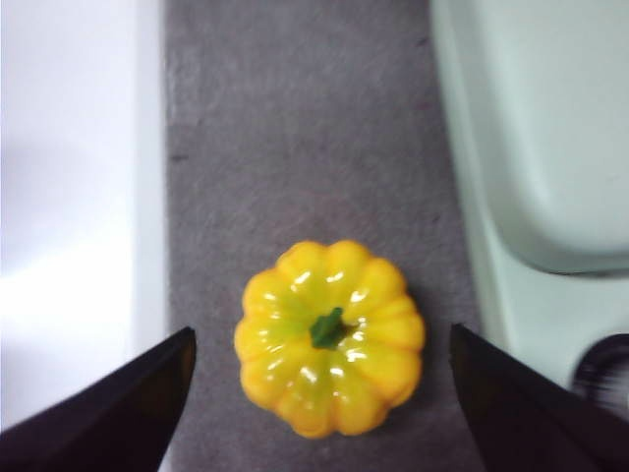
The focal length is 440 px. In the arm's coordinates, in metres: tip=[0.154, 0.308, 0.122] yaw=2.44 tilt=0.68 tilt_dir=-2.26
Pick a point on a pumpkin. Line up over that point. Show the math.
Pumpkin: at (330, 336)
Going straight down, the gripper lands at: (324, 349)
Error right in the image ~ 0.002 m
Error up in the image ~ 0.004 m
Image right, in the arm's axes = (cos(yaw), sin(yaw)) = (cos(2.44), sin(2.44)) = (-0.764, 0.645)
Image up, in the arm's axes = (-sin(yaw), cos(yaw)) = (-0.645, -0.764)
Move = error right * image right + error up * image up = 0.002 * (-0.764, 0.645) + 0.004 * (-0.645, -0.764) = (-0.004, -0.002) m
Target = tip + move = (0.154, 0.308) + (-0.004, -0.002) = (0.150, 0.306) m
Distance to move = sqrt((-0.004)**2 + (-0.002)**2) = 0.004 m
Already lined up (within 0.02 m)? 0.004 < 0.02, so yes
